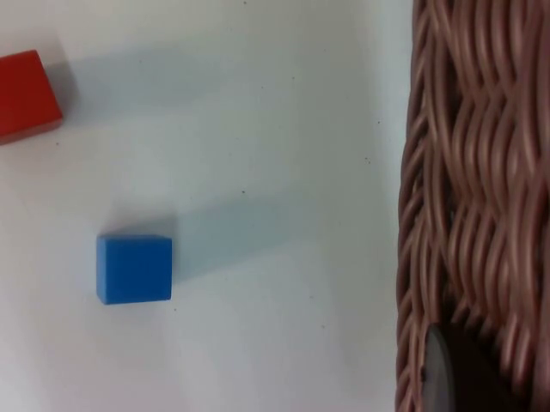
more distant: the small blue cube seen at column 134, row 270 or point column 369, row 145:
point column 369, row 145
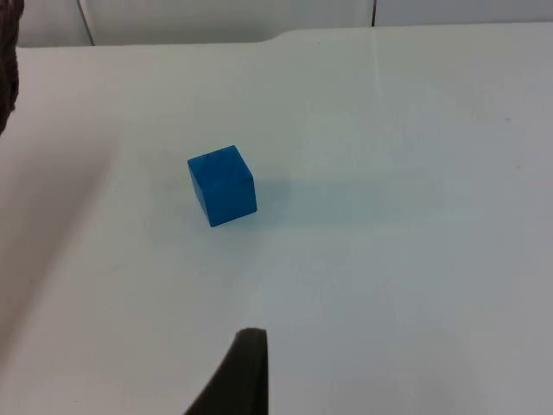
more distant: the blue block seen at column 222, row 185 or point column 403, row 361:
the blue block seen at column 222, row 185
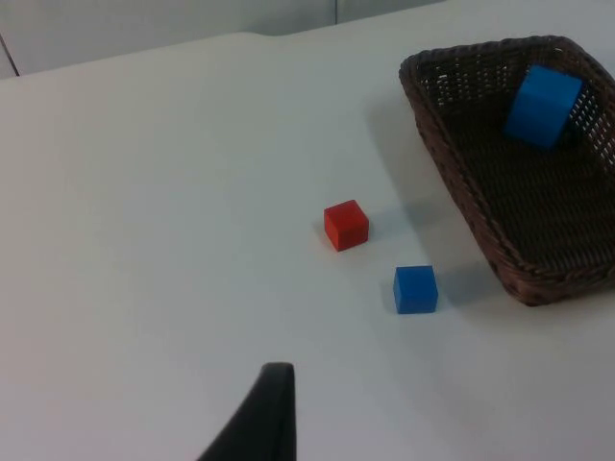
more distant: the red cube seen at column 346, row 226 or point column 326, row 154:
point column 326, row 154
